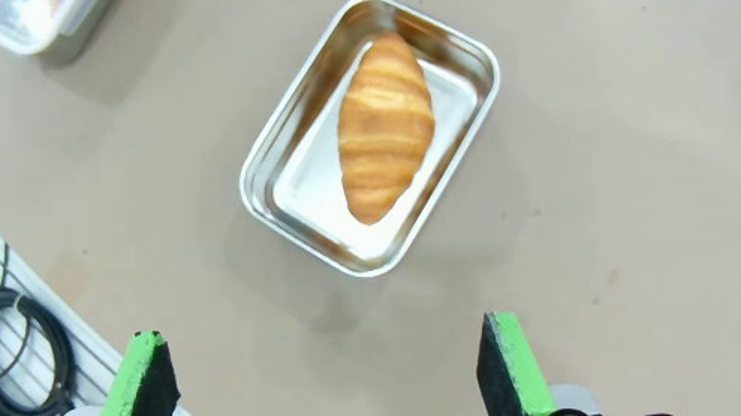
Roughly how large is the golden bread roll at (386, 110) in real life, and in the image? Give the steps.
True size ~ 13.5 cm
Edge pixels: (386, 35), (386, 214)
Apparent size = 214 - 35 = 179 px
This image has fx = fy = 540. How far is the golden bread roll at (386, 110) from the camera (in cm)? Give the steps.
Depth = focal length * true size / apparent size = 540 * 13.5 / 179 = 40.7 cm
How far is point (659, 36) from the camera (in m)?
0.385
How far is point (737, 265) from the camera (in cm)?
35.4
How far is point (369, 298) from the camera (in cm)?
41.1
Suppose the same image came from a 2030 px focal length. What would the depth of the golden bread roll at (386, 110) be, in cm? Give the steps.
Depth = focal length * true size / apparent size = 2030 * 13.5 / 179 = 153.1 cm
